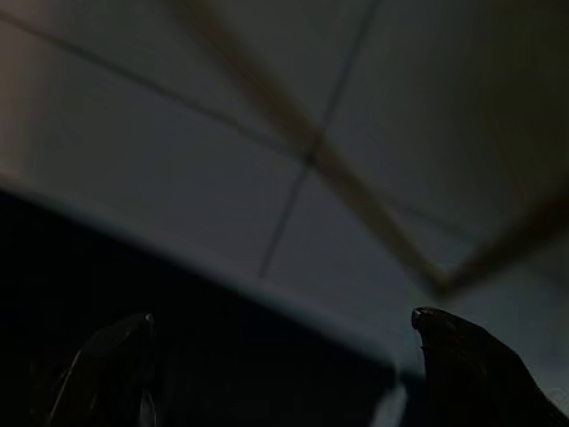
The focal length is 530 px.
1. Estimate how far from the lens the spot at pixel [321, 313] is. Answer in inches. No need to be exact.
About 26 in.
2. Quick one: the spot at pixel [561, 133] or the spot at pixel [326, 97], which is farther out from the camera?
The spot at pixel [561, 133].
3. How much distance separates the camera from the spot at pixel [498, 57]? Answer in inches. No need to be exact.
About 34 in.
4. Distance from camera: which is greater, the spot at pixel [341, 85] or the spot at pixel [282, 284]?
The spot at pixel [341, 85].
